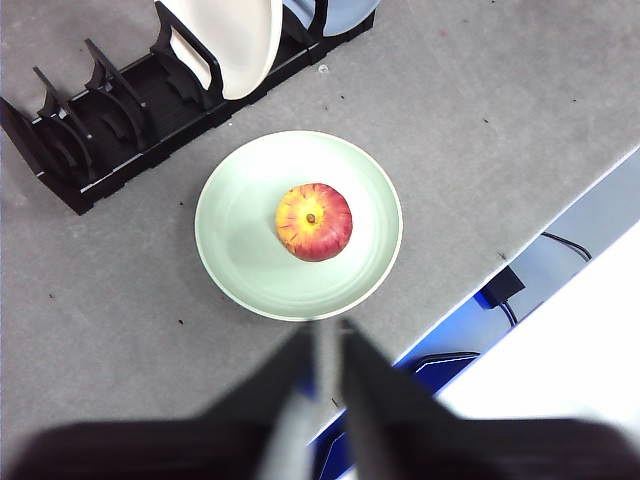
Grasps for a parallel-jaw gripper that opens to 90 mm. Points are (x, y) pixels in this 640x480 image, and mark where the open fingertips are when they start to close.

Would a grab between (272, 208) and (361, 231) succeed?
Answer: Yes

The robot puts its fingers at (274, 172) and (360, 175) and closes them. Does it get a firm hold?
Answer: No

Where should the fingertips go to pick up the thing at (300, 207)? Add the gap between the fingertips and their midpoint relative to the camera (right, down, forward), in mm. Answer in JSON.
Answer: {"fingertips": [[265, 226], [363, 228]], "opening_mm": 90, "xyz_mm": [-12, -12, 418]}

